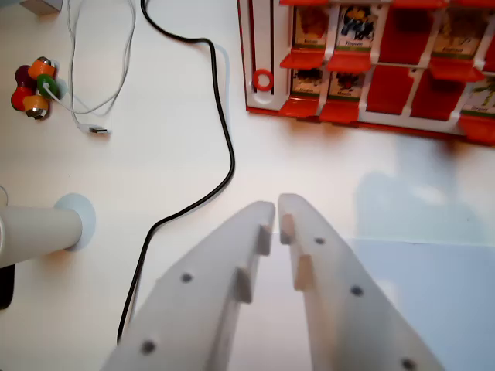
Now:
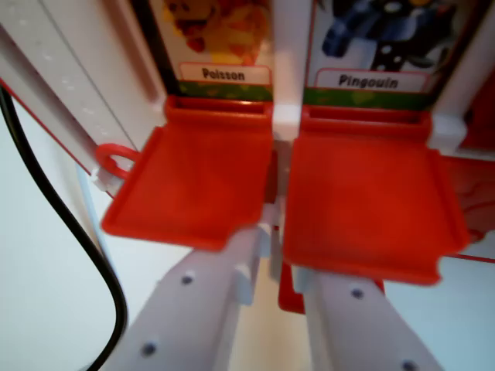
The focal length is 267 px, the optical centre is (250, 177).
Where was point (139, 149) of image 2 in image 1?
[274, 70]
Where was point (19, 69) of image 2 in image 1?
[249, 34]
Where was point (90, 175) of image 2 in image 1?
[246, 86]
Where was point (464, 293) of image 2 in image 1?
[408, 157]
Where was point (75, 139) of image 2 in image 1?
[251, 65]
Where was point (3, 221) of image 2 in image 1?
[175, 125]
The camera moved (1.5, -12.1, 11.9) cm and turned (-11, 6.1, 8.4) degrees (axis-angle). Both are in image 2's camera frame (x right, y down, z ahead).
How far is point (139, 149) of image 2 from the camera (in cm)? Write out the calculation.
Same point in image 1: (274, 70)
Lens distortion: small
With the camera's turn undone = (274, 70) rotated by (11, -6.1, -8.4) degrees = (225, 4)
Disparity in y = 4 − 149 = -145 px
Pixels from centre = 4 − 177 = -173 px
Depth = (focal length × move down − pixels from centre × move ahead) ÷ disparity = (267 × (-12.1) − (-173) × 11.9) ÷ (-145) = (-3230.7 − (-2058.7)) ÷ (-145) = -1172 ÷ (-145) = 8.1 cm
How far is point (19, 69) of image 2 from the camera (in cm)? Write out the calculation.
Same point in image 1: (249, 34)
Lens distortion: small
With the camera's turn undone = (249, 34) rotated by (11, -6.1, -8.4) degrees = (190, -38)
Disparity in x = 190 − 19 = 171 px
Pixels from centre = 190 − 250 = -60 px
Depth = (focal length × move right − pixels from centre × move ahead) ÷ disparity = (267 × 1.5 − (-60) × 11.9) ÷ 171 = (400.5 − (-714)) ÷ 171 = 1114.5 ÷ 171 = 6.5 cm
